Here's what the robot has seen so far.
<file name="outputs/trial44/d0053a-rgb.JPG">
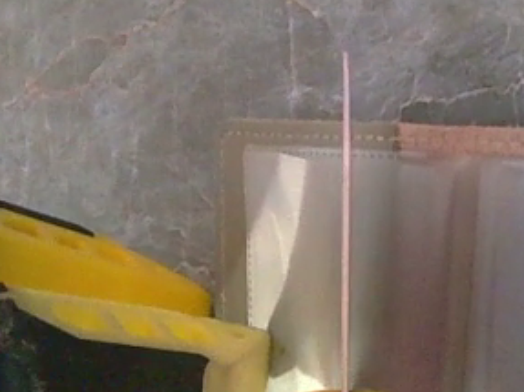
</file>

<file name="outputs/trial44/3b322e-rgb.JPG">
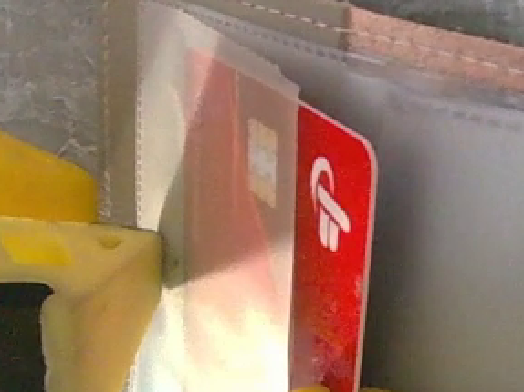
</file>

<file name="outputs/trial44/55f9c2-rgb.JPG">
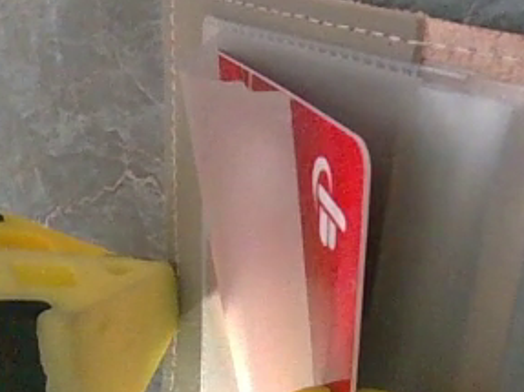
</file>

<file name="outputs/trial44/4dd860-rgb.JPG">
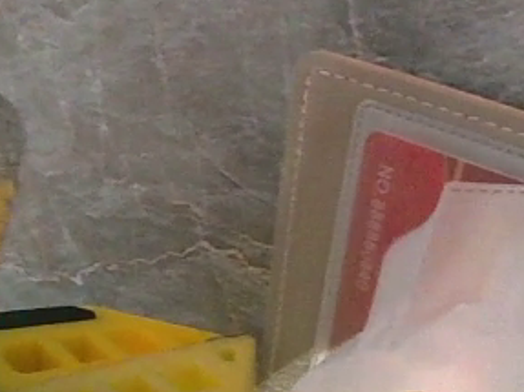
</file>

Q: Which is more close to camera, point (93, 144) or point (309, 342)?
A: Point (309, 342).
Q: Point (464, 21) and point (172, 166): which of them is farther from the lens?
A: Point (172, 166).
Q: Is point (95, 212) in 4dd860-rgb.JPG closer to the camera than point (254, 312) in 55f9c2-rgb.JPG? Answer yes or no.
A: No.
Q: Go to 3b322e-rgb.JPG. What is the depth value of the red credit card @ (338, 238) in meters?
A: 0.088 metres.
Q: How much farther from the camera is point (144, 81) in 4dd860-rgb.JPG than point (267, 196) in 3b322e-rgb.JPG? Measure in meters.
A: 0.061 metres.
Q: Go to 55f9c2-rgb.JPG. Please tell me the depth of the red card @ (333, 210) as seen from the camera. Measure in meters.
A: 0.095 metres.
